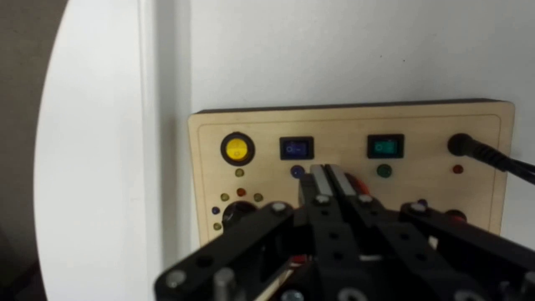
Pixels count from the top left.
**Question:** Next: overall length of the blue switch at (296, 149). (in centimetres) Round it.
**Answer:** 2

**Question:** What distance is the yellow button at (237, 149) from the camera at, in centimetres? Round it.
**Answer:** 20

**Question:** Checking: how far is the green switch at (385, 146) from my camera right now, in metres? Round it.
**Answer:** 0.18

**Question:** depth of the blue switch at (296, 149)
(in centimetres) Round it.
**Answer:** 19

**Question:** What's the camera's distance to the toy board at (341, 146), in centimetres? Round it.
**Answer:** 19

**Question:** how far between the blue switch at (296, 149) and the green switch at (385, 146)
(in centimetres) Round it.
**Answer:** 5

